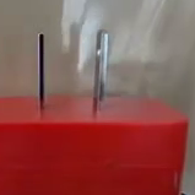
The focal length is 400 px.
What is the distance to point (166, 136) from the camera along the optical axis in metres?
0.08

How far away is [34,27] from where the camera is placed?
0.10 m

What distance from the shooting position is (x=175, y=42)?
10.9cm

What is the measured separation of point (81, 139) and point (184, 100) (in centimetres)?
4.5

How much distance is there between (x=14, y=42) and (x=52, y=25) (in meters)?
0.01

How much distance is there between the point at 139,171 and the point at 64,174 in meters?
0.01

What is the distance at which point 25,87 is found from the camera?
102mm

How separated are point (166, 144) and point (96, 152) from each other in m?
0.01

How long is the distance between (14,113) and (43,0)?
0.03 metres

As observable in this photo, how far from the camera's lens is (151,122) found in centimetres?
8.1

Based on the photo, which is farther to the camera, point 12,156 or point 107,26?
point 107,26

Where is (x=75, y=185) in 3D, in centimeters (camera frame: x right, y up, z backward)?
(-0.5, -1.8, -7.9)

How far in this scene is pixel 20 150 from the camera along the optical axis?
7.6 centimetres

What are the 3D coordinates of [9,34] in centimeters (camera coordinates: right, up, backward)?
(-2.2, 1.6, -9.9)

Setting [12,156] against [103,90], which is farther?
[103,90]

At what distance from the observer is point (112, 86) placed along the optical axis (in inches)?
4.25

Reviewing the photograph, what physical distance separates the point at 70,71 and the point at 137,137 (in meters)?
0.03

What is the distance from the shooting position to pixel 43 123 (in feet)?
0.25

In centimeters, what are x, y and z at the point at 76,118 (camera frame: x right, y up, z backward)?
(-0.4, -0.4, -8.1)

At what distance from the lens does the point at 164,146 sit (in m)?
0.08

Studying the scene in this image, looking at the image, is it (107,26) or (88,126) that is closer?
(88,126)
